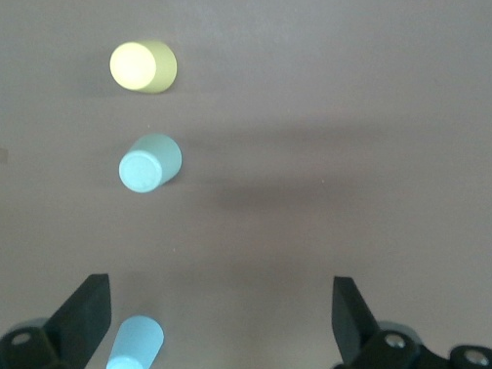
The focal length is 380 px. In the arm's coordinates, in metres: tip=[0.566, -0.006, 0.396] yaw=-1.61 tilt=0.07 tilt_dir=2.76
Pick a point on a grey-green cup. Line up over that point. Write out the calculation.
Grey-green cup: pixel (149, 163)
Going straight down, the gripper lands at: (246, 138)
Offset right in the picture: about -0.121 m
Offset up in the picture: about -0.017 m
Picture right, in the arm's axes = (cos(yaw), sin(yaw)) = (cos(-1.61), sin(-1.61)) = (-0.039, -0.999)
Picture up, in the arm's axes = (-sin(yaw), cos(yaw)) = (0.999, -0.039)
Move = offset right * picture right + offset up * picture up = -0.121 * (-0.039, -0.999) + (-0.017) * (0.999, -0.039) = (-0.012, 0.122) m
Goal = tip + move = (0.566, -0.006) + (-0.012, 0.122) = (0.554, 0.116) m
Length of the move = sqrt((-0.012)^2 + 0.122^2) = 0.123 m
Lined up before the move (within 0.02 m)? 0.123 >= 0.02, so no
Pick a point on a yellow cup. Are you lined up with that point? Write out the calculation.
Yellow cup: pixel (143, 66)
Going straight down, the gripper lands at: (246, 138)
Offset right in the picture: about -0.123 m
Offset up in the picture: about 0.103 m
Picture right, in the arm's axes = (cos(yaw), sin(yaw)) = (cos(-1.61), sin(-1.61)) = (-0.039, -0.999)
Picture up, in the arm's axes = (-sin(yaw), cos(yaw)) = (0.999, -0.039)
Move = offset right * picture right + offset up * picture up = -0.123 * (-0.039, -0.999) + 0.103 * (0.999, -0.039) = (0.108, 0.119) m
Goal = tip + move = (0.566, -0.006) + (0.108, 0.119) = (0.674, 0.113) m
Length of the move = sqrt(0.108^2 + 0.119^2) = 0.161 m
Lined up (within 0.02 m)? 0.161 >= 0.02, so no
